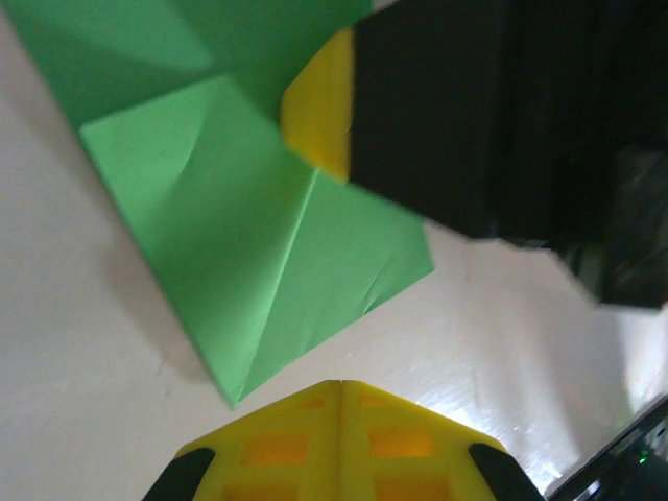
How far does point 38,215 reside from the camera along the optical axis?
0.10 metres

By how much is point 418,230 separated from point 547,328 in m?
0.13

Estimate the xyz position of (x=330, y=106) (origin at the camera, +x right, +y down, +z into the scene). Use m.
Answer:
(-0.001, -0.033, 0.096)

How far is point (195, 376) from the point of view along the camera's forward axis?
5.15 inches

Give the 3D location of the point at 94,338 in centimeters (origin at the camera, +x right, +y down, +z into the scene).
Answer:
(-6.6, 2.5, 11.3)

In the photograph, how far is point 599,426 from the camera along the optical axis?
31.3 cm

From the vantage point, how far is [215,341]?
5.17 inches

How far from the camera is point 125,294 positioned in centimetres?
11.4

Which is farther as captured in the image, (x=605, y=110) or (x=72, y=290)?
(x=72, y=290)

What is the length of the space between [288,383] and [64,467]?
7.1cm

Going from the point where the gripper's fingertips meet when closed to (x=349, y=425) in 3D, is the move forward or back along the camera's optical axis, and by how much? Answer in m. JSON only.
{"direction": "back", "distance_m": 0.024}

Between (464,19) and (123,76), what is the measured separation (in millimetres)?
81

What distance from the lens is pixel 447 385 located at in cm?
19.9

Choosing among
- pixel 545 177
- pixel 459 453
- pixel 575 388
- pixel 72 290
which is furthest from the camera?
pixel 575 388

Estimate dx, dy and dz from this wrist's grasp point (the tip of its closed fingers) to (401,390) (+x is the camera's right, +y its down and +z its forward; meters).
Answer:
(0.028, 0.028, 0.089)

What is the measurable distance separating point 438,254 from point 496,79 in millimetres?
103

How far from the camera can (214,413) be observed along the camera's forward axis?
0.14 meters

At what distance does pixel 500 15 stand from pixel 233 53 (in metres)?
0.07

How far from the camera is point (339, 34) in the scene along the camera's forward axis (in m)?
0.09

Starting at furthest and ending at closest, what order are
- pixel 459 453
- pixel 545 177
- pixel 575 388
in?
pixel 575 388
pixel 545 177
pixel 459 453

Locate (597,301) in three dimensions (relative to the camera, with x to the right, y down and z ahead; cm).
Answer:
(4.0, 0.8, 6.2)

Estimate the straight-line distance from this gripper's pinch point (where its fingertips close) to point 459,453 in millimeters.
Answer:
37

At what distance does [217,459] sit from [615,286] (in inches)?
2.54

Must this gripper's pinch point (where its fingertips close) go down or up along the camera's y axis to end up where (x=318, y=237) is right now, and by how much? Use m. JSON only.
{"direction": "up", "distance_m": 0.039}

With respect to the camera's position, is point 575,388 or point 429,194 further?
point 575,388

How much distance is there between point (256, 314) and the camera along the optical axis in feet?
0.45
